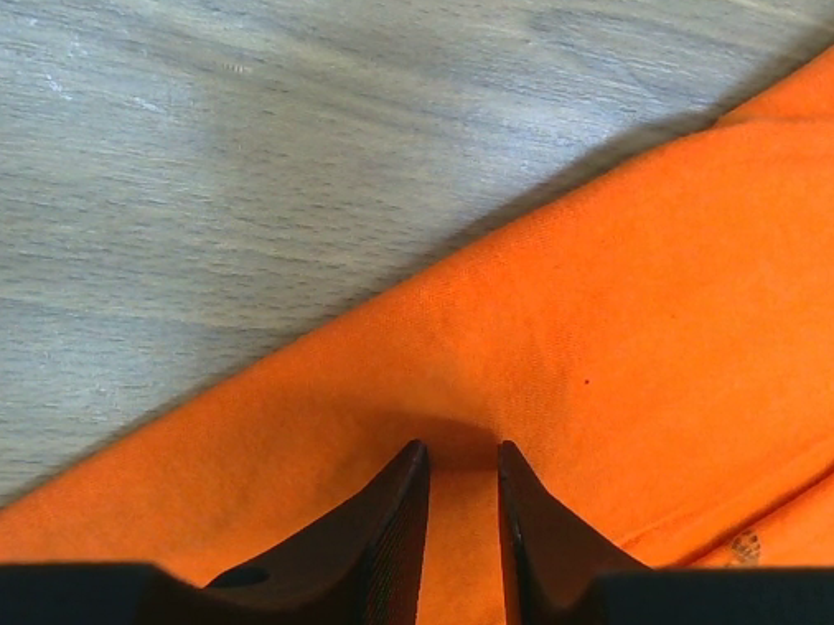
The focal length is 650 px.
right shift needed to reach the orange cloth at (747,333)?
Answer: yes
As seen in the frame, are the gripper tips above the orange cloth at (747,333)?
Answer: no
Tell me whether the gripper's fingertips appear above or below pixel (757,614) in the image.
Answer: above
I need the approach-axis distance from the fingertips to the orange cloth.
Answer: approximately 2.9 cm
